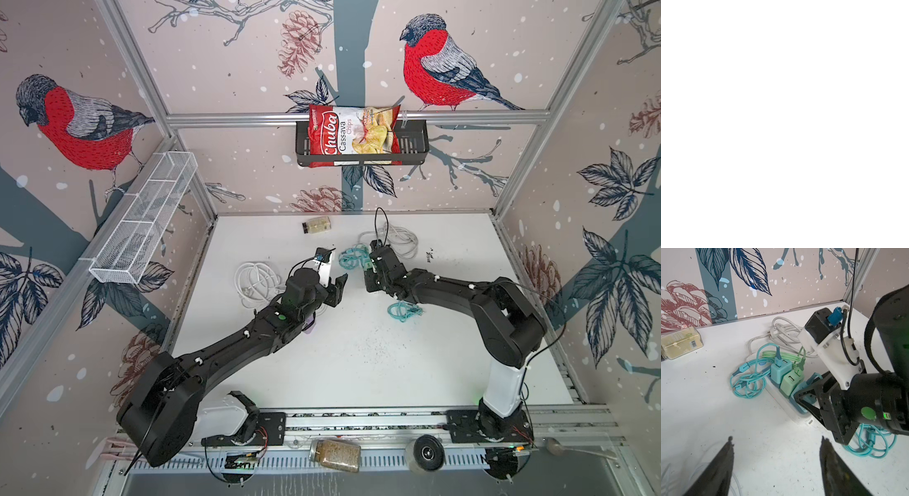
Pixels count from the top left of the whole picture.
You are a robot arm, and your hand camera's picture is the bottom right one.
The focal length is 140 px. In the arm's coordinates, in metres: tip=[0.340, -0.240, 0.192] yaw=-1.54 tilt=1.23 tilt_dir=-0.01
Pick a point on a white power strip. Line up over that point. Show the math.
White power strip: at (784, 404)
Spot straight below the gripper: (760, 485)
Gap right in the image ≈ 0.040 m
Gap up in the image ≈ 0.121 m
Image right, in the arm's axes = (cos(yaw), sin(yaw)) = (cos(-1.54), sin(-1.54)) = (0.031, -1.000)
Image up, in the arm's axes = (-sin(yaw), cos(yaw)) = (1.000, 0.031)
Move = gap right × image right + gap up × image up = 0.040 × (0.031, -1.000) + 0.121 × (1.000, 0.031) = (0.122, -0.036) m
New position = tip + move = (0.340, -0.240) + (0.122, -0.036) = (0.462, -0.276) m
Length of the move = √(0.122² + (-0.036)²) = 0.127 m
Lined up before the move (within 0.02 m)? 0.127 ≥ 0.02, so no
